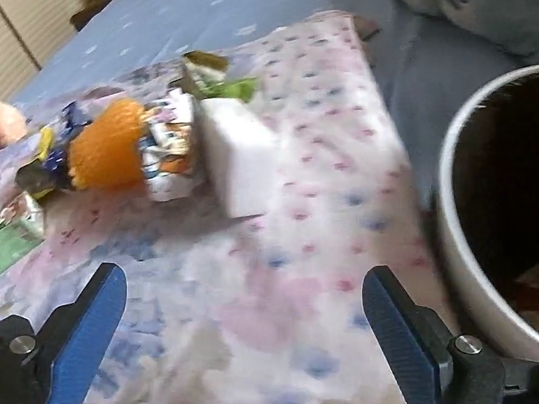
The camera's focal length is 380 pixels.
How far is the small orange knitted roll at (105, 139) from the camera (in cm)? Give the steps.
Physical span ≈ 6.2 cm
Endpoints: (105, 109), (105, 187)
Span in the image = 187 - 109 = 78 px
Distance = focal length · physical span / span in the image = 380 · 6.2 / 78 = 30.2 cm
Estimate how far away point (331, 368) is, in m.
0.144
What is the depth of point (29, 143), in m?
0.493
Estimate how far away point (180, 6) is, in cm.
100.8
